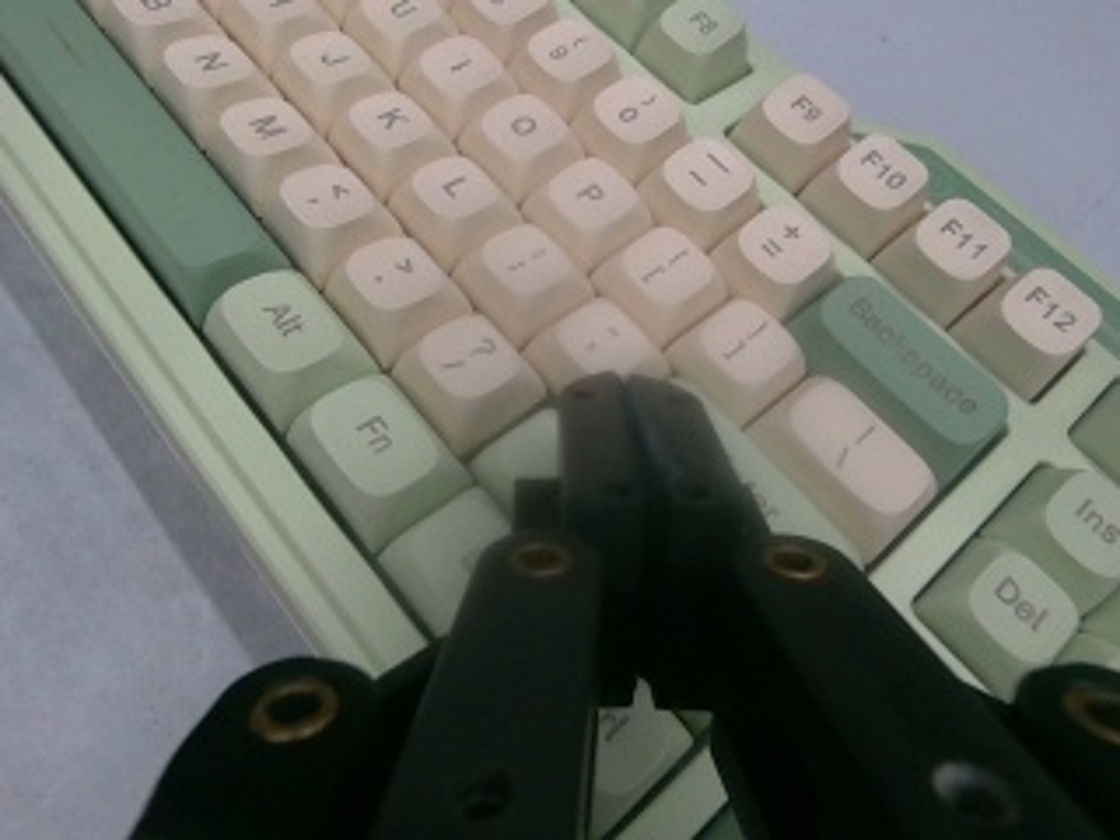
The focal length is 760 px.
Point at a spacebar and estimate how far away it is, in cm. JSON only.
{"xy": [197, 236], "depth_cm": 11.8}
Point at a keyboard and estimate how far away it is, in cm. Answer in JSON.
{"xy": [386, 211], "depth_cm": 12.8}
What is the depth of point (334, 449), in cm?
10.4
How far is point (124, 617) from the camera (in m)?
0.12
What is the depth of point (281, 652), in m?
0.12
